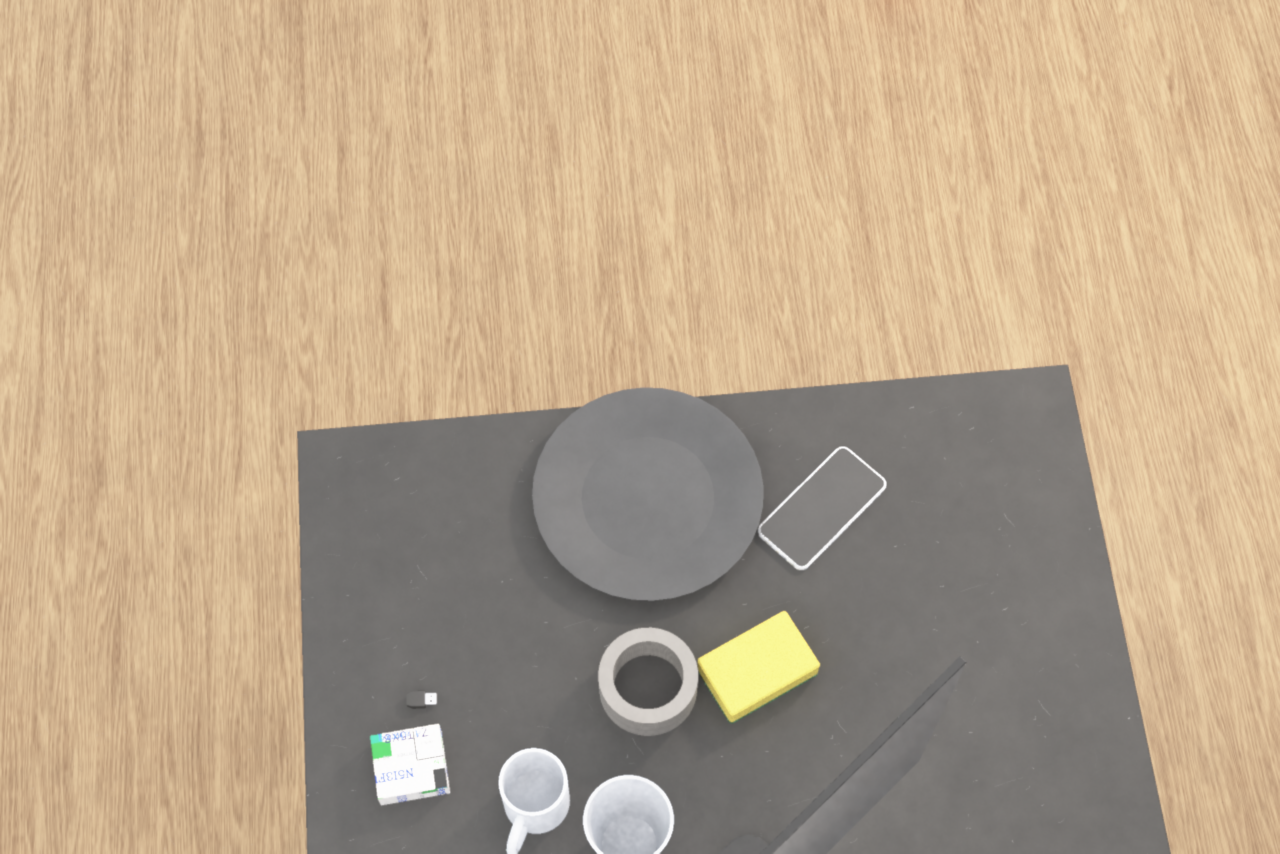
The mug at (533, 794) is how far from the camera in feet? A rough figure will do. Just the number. 7
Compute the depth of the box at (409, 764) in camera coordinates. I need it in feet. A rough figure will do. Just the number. 7
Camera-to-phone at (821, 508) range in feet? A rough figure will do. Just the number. 7
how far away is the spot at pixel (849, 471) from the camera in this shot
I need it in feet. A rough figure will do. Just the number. 7
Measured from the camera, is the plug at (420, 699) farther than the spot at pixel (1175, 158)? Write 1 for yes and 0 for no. 0
